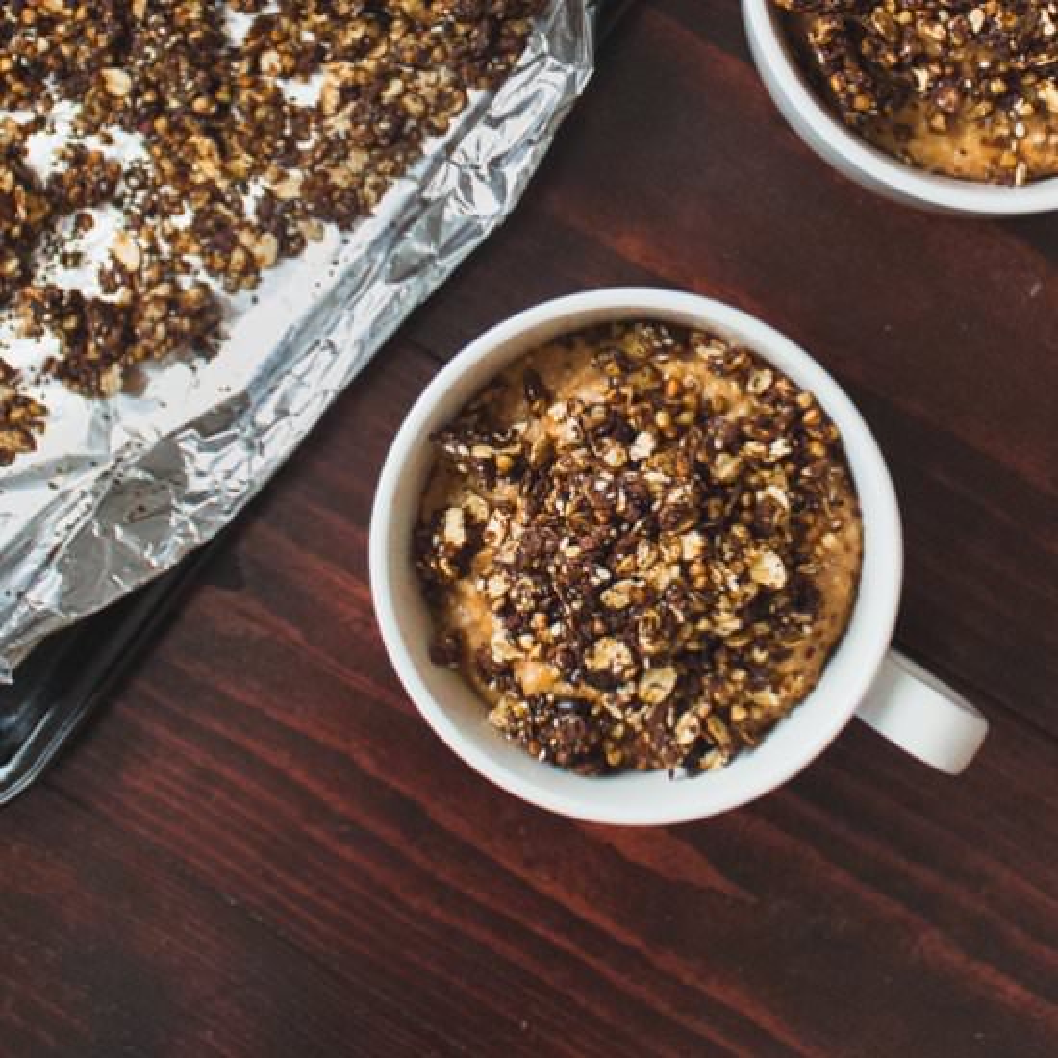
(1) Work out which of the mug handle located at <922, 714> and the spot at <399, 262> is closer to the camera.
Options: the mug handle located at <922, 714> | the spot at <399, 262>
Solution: the mug handle located at <922, 714>
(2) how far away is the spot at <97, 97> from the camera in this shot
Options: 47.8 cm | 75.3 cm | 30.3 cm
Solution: 47.8 cm
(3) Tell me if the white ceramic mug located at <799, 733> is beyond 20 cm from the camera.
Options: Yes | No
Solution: Yes
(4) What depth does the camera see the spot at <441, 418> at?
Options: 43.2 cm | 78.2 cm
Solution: 43.2 cm
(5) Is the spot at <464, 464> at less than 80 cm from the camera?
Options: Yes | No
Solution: Yes
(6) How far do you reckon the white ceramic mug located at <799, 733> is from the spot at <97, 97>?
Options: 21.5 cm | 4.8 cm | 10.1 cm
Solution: 21.5 cm
